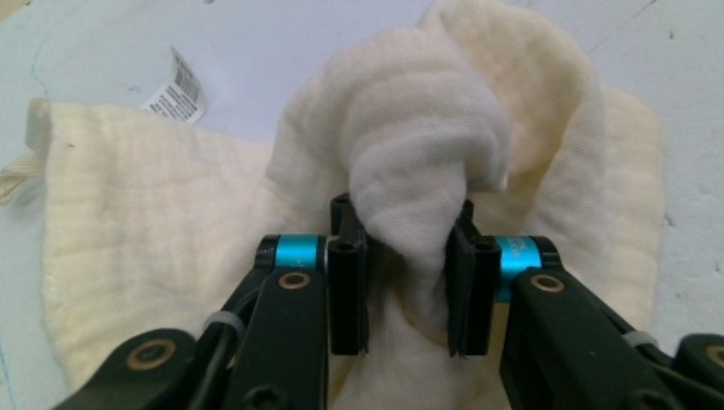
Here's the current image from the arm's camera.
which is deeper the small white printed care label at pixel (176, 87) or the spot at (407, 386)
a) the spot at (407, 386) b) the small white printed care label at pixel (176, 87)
b
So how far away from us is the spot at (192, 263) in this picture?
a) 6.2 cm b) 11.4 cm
b
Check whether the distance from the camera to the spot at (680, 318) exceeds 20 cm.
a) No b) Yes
a
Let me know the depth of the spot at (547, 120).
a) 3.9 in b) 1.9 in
a
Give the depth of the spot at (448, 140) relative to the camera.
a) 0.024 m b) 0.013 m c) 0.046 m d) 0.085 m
d
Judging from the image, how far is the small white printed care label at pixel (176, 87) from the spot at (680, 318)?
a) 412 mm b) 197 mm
b
